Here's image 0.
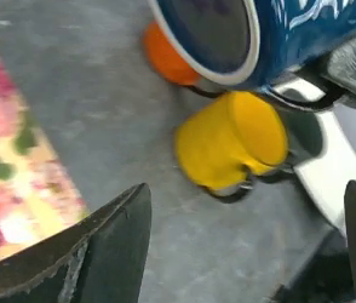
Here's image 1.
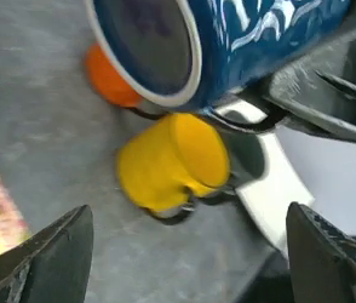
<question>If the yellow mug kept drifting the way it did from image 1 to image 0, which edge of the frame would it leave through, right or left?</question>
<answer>Right.</answer>
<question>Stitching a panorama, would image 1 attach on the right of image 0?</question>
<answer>Yes.</answer>
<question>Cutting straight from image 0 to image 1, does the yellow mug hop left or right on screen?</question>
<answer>Left.</answer>
